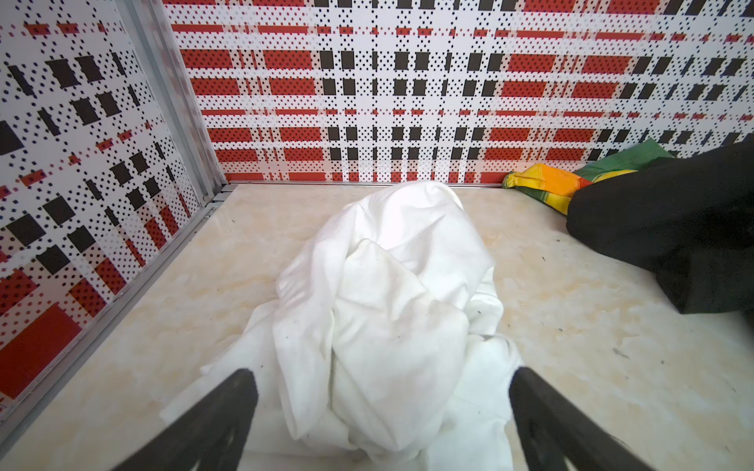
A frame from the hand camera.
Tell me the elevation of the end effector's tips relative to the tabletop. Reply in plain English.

The tips are 116 millimetres up.

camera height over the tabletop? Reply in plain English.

The camera is at 213 millimetres.

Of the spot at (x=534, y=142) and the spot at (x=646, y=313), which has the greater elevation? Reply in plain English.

It's the spot at (x=534, y=142).

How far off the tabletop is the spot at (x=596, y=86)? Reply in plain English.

It's 134 millimetres up.

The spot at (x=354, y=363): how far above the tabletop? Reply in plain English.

Its height is 52 millimetres.

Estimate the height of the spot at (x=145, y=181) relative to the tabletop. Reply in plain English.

It's 41 millimetres up.

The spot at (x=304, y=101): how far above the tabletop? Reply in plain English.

Its height is 112 millimetres.

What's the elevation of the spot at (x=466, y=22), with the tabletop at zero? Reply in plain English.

Its height is 208 millimetres.

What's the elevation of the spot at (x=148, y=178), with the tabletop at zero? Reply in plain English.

It's 41 millimetres up.

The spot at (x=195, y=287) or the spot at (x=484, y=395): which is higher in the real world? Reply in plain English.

The spot at (x=484, y=395) is higher.

